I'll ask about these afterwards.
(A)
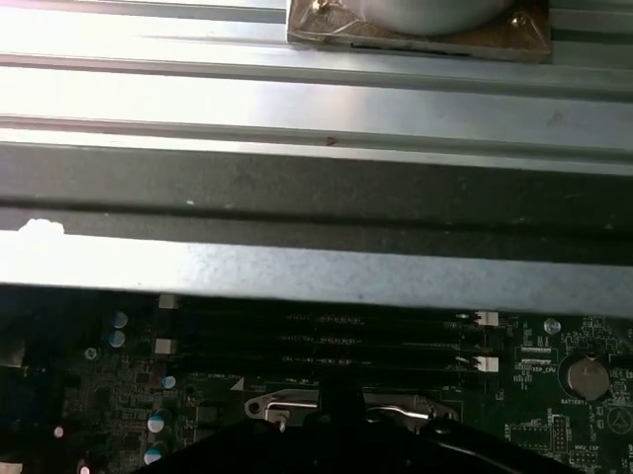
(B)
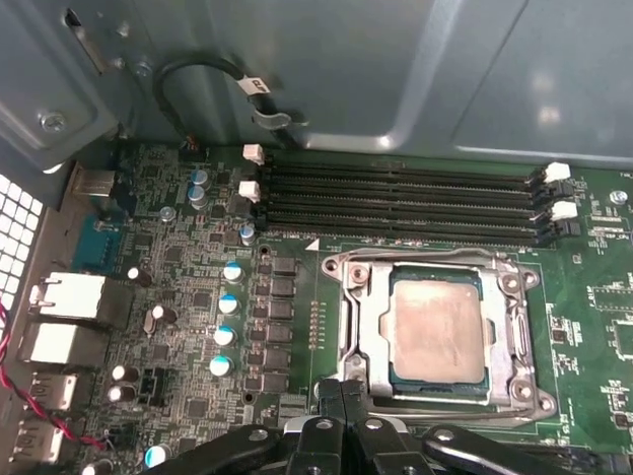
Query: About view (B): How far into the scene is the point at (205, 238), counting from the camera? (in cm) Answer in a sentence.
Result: The point at (205, 238) has a depth from the camera of 19.4 cm.
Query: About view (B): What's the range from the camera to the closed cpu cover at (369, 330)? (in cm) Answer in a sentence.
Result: From where the picture was taken, the closed cpu cover at (369, 330) is about 17.4 cm away.
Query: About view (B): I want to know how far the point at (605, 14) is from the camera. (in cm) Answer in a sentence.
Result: The distance from the camera to the point at (605, 14) comes out to 13.3 cm.
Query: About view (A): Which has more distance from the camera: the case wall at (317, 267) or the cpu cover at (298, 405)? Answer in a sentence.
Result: For the cpu cover at (298, 405) versus the case wall at (317, 267), the deeper object is the cpu cover.
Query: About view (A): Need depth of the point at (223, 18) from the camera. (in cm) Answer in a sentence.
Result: The point at (223, 18) appears at a camera distance of 24.6 cm.
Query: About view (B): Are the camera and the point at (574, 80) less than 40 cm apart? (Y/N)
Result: Y
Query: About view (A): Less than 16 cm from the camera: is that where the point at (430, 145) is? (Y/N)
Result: N
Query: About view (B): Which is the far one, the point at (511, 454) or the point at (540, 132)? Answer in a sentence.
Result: Of the two, the point at (511, 454) and the point at (540, 132), the farther is the point at (540, 132).
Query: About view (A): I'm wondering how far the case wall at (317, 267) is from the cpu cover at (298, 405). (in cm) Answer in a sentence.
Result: The Euclidean distance from the cpu cover at (298, 405) to the case wall at (317, 267) measures 15.7 cm.
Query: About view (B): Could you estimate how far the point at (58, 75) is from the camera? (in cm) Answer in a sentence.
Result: Seen from the camera, the point at (58, 75) lies at a depth of 12.9 cm.
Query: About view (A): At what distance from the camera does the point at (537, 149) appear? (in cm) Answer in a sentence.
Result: The point at (537, 149) lies at roughly 23.6 cm from the camera.
